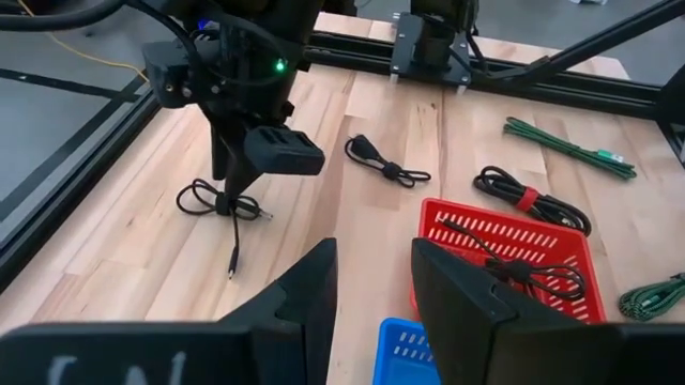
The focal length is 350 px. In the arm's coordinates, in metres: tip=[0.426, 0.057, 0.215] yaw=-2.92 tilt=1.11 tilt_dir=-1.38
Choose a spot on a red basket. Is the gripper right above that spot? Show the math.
Red basket: pixel (546, 244)
Spot straight below the gripper: below the image
Error right in the image: about 0.191 m
Error up in the image: about 0.131 m
Image right, in the arm's axes = (cos(yaw), sin(yaw)) = (cos(-2.92), sin(-2.92)) = (-0.976, -0.220)
Image up, in the arm's axes = (-sin(yaw), cos(yaw)) = (0.220, -0.976)
Move = error right * image right + error up * image up = 0.191 * (-0.976, -0.220) + 0.131 * (0.220, -0.976) = (-0.158, -0.170) m
New position = tip + move = (0.426, 0.057) + (-0.158, -0.170) = (0.268, -0.113) m
Distance to move = sqrt((-0.158)^2 + (-0.170)^2) = 0.232 m
Lined up (within 0.02 m)? 0.232 >= 0.02, so no
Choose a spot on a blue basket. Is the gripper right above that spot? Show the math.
Blue basket: pixel (405, 363)
Spot straight below the gripper: below the image
Error right in the image: about 0.052 m
Error up in the image: about 0.035 m
Image right, in the arm's axes = (cos(yaw), sin(yaw)) = (cos(-2.92), sin(-2.92)) = (-0.976, -0.220)
Image up, in the arm's axes = (-sin(yaw), cos(yaw)) = (0.220, -0.976)
Move = error right * image right + error up * image up = 0.052 * (-0.976, -0.220) + 0.035 * (0.220, -0.976) = (-0.043, -0.046) m
New position = tip + move = (0.426, 0.057) + (-0.043, -0.046) = (0.383, 0.011) m
Distance to move = sqrt((-0.043)^2 + (-0.046)^2) = 0.063 m
Lined up (within 0.02 m)? 0.063 >= 0.02, so no
